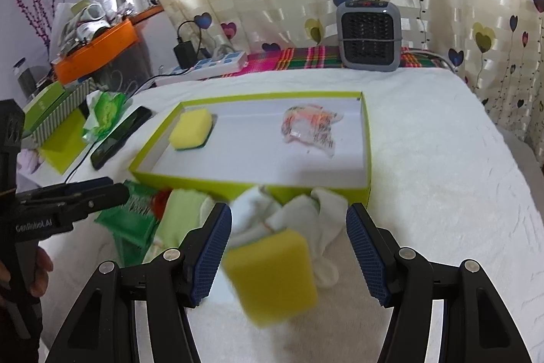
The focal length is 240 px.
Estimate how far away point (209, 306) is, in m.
0.155
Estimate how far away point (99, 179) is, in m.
0.189
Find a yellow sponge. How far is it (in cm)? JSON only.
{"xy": [191, 124], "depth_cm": 29.3}
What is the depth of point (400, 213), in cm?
18.9
